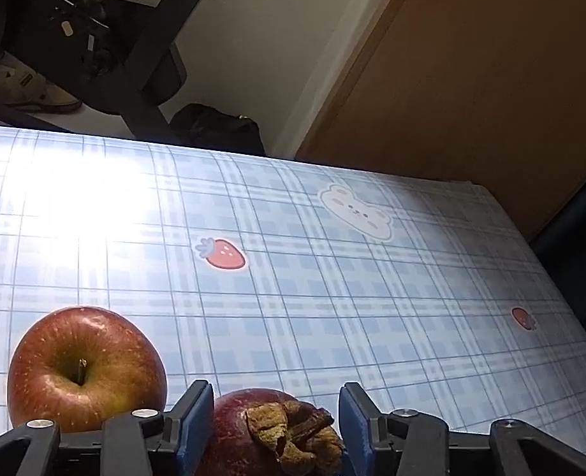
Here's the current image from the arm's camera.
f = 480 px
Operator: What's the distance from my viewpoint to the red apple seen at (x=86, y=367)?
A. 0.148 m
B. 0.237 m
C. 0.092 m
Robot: A. 0.148 m
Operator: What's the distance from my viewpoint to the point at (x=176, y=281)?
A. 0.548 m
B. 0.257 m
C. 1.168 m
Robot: B. 0.257 m
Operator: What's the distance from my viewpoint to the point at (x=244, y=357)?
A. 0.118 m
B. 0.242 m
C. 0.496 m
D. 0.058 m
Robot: B. 0.242 m
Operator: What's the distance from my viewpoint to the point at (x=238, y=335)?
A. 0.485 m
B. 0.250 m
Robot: B. 0.250 m
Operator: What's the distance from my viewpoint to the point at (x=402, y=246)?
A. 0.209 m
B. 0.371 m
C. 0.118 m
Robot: B. 0.371 m
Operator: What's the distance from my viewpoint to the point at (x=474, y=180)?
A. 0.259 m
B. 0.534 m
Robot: B. 0.534 m
